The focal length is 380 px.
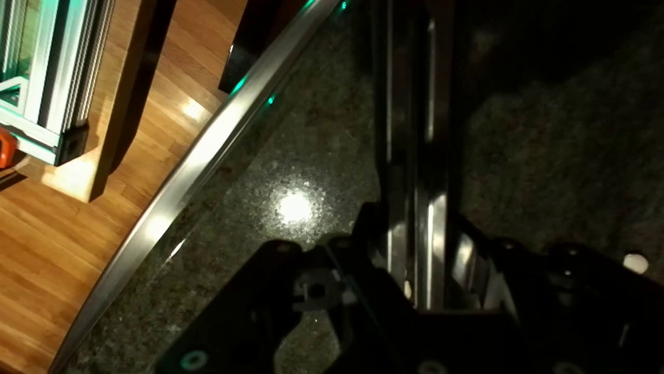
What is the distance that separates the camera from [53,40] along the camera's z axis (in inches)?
13.33

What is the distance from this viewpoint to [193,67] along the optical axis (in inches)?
45.61

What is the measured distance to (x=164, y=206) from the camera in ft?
0.974

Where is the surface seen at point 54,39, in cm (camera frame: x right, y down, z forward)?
(-24.9, -13.2, 33.8)

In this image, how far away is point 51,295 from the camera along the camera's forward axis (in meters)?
1.617

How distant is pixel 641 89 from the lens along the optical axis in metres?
0.200

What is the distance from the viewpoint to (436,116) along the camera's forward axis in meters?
0.151

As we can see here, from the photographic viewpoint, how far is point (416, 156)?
0.527 feet

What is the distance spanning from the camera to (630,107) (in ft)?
0.668

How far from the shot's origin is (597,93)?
0.203 meters

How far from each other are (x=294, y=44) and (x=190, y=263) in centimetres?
16.7

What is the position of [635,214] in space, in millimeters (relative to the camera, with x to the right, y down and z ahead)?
(179, 15, 228)

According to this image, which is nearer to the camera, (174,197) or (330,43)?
(330,43)

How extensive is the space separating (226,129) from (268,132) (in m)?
0.061

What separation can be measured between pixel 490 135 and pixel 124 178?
4.591ft

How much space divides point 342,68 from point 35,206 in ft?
5.483

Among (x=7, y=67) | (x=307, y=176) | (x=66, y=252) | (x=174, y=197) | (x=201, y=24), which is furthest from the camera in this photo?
(x=66, y=252)

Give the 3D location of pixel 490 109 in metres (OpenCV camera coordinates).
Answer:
(0.086, -0.044, 0.211)

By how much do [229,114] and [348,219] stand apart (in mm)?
115

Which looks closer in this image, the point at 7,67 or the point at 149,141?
the point at 7,67

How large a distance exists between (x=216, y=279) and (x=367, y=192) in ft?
0.426

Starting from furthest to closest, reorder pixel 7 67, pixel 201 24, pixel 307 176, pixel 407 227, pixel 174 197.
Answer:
pixel 201 24, pixel 7 67, pixel 174 197, pixel 307 176, pixel 407 227

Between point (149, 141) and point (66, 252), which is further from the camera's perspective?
point (66, 252)
